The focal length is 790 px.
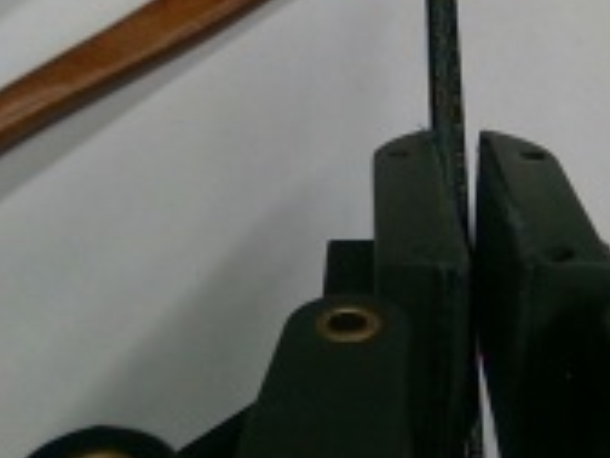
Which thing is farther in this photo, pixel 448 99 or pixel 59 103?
pixel 59 103

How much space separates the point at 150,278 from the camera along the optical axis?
14.9 cm

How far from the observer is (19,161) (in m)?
0.157

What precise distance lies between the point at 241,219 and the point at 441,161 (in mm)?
65

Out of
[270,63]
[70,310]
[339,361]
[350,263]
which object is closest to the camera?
[339,361]

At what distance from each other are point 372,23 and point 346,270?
0.101 m

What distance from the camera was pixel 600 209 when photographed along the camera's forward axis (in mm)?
157

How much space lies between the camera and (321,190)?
15.7 centimetres

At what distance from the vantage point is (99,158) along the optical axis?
6.22 inches

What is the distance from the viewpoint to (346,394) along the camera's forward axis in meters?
0.063

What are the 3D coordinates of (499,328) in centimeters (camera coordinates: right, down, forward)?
(2.1, 1.0, 8.3)

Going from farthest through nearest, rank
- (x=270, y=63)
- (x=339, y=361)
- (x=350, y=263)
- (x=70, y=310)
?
(x=270, y=63) > (x=70, y=310) > (x=350, y=263) > (x=339, y=361)

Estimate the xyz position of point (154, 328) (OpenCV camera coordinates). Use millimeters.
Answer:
(-26, 17, 145)

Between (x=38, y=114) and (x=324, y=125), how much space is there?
5.6 centimetres

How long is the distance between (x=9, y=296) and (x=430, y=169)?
0.087 m

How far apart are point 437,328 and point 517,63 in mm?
109

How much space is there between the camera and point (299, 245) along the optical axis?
0.152 m

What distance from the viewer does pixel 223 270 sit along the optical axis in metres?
0.149

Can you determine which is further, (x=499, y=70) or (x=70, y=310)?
(x=499, y=70)

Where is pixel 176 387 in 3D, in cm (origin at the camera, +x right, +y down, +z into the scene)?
(-2.2, 2.7, 14.1)

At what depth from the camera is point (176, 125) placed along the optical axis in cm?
16.2

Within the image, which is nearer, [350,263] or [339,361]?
[339,361]
